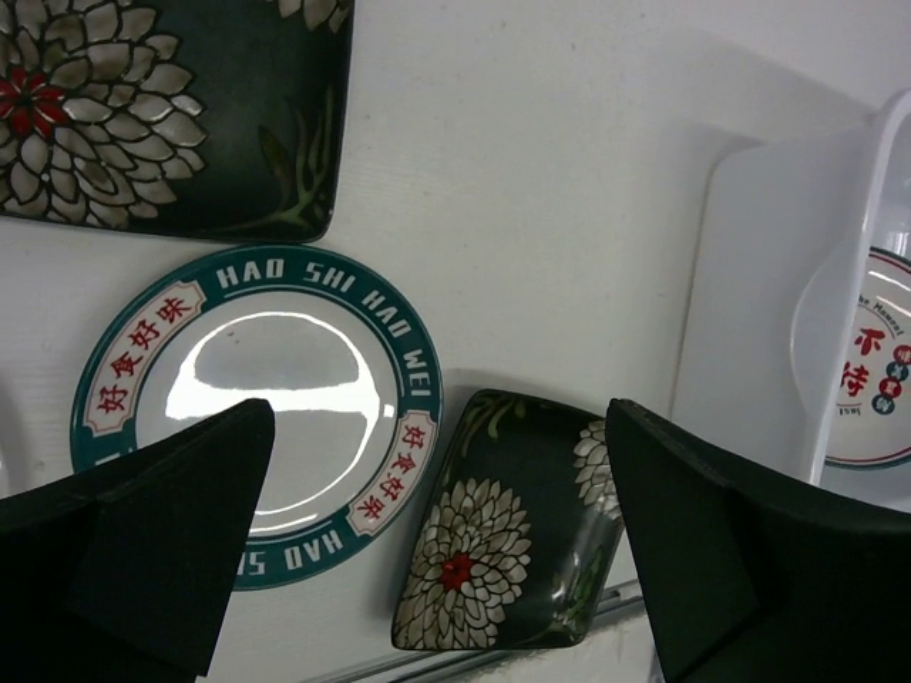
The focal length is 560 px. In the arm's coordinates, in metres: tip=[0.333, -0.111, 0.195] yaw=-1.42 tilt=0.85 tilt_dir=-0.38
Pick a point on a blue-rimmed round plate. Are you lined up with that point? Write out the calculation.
Blue-rimmed round plate: pixel (285, 372)
Going straight down, the gripper lands at: (278, 326)
Offset right in the image ≈ 0.003 m
Offset up in the image ≈ -0.027 m
Image right, in the arm's axes = (cos(yaw), sin(yaw)) = (cos(-1.42), sin(-1.42)) = (0.150, -0.989)
Image up, in the arm's axes = (-sin(yaw), cos(yaw)) = (0.989, 0.150)
Move = offset right * image right + offset up * image up = 0.003 * (0.150, -0.989) + (-0.027) * (0.989, 0.150) = (-0.026, -0.007) m
New position = tip + move = (0.333, -0.111) + (-0.026, -0.007) = (0.307, -0.118) m
Distance to move = sqrt((-0.026)^2 + (-0.007)^2) = 0.027 m
Lined up (within 0.02 m)? 0.027 >= 0.02, so no
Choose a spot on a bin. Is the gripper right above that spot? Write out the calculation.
Bin: pixel (755, 283)
Going straight down, the gripper lands at: (278, 326)
Offset right in the image ≈ 0.338 m
Offset up in the image ≈ 0.016 m
Image right, in the arm's axes = (cos(yaw), sin(yaw)) = (cos(-1.42), sin(-1.42)) = (0.150, -0.989)
Image up, in the arm's axes = (-sin(yaw), cos(yaw)) = (0.989, 0.150)
Move = offset right * image right + offset up * image up = 0.338 * (0.150, -0.989) + 0.016 * (0.989, 0.150) = (0.067, -0.332) m
New position = tip + move = (0.333, -0.111) + (0.067, -0.332) = (0.400, -0.443) m
Distance to move = sqrt(0.067^2 + (-0.332)^2) = 0.339 m
Lined up (within 0.02 m)? 0.339 >= 0.02, so no
